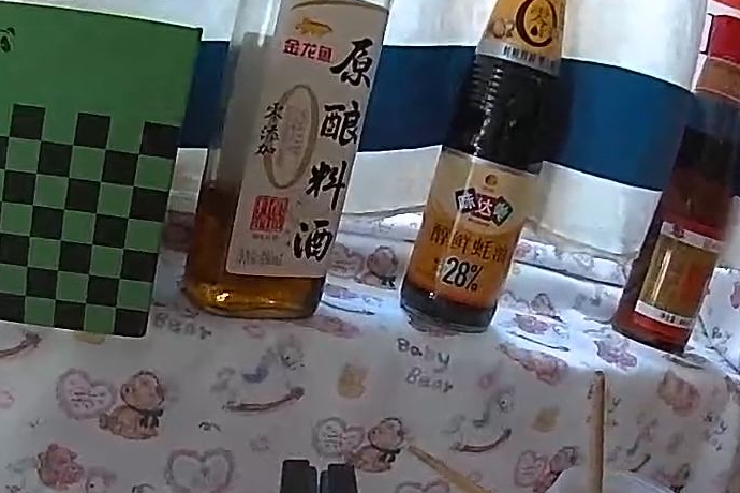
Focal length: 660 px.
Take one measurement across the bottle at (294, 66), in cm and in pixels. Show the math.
Physical size ≈ 7.0 cm
Endpoints: (228, 52), (372, 83)
Size in the image = √((372 − 228)² + (83 − 52)²) = 147 px
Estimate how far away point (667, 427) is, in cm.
40.6
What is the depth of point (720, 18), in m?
0.374
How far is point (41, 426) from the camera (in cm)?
29.6
